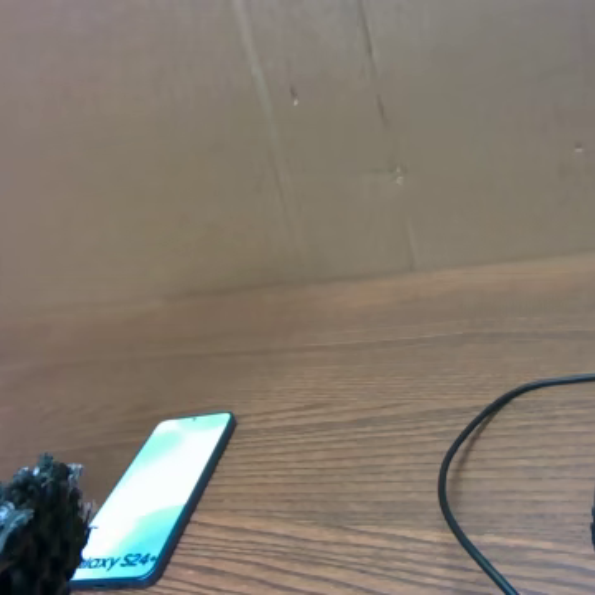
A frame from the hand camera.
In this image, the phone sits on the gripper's left.
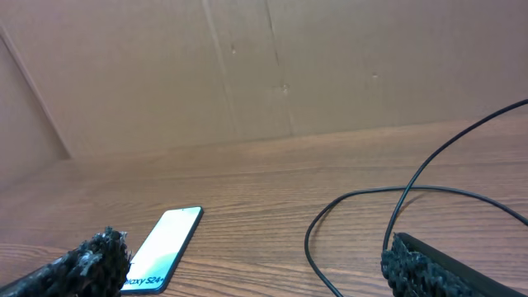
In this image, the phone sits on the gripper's left.
